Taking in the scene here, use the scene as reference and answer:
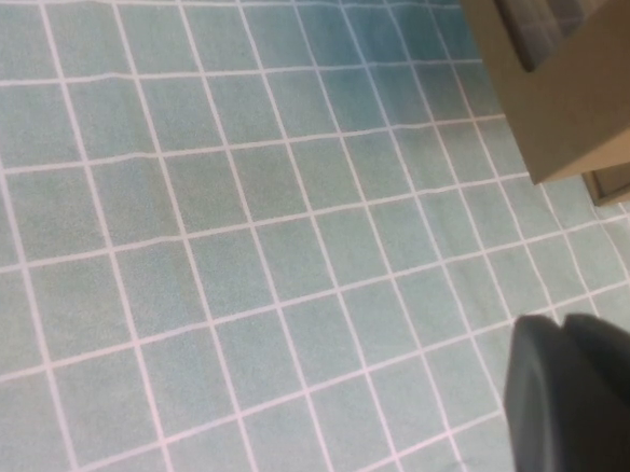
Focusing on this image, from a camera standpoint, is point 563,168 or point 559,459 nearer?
point 559,459

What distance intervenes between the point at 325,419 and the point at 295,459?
0.027 meters

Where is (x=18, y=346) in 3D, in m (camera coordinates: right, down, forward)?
(-0.134, 0.050, 0.295)

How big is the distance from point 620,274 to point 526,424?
0.430 meters

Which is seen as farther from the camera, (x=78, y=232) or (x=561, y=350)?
(x=78, y=232)

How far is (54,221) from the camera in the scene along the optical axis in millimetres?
320

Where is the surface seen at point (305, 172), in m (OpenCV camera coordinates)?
(-0.006, -0.038, 0.394)

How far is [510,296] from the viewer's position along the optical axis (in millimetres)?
436

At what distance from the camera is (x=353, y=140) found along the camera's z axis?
41.8 centimetres

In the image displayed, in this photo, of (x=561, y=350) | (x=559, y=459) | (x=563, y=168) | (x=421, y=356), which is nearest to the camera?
(x=559, y=459)

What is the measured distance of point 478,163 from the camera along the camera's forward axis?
0.461 m

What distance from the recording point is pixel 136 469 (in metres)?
0.300

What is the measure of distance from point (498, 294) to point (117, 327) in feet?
0.807

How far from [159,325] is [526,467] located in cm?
24.7

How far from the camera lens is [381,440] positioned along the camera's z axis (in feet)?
1.182

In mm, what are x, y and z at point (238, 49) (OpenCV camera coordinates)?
(-47, -115, 402)

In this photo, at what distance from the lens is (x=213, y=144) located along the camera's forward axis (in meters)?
0.372

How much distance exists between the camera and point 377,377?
37.2cm

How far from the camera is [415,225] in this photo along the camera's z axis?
41.9 centimetres

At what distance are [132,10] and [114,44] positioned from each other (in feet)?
0.089

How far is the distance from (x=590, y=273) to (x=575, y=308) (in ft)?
0.115

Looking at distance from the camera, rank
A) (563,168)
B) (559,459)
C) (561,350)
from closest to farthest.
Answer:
(559,459) → (561,350) → (563,168)

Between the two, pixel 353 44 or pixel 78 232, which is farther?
pixel 353 44
